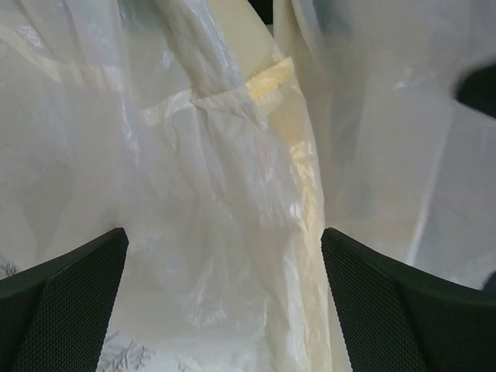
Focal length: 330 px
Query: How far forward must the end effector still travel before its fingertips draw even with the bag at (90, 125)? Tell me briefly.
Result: Estimated 4.0 centimeters.
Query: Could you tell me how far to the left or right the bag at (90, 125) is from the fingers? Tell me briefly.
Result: About 6.3 centimeters to the left.
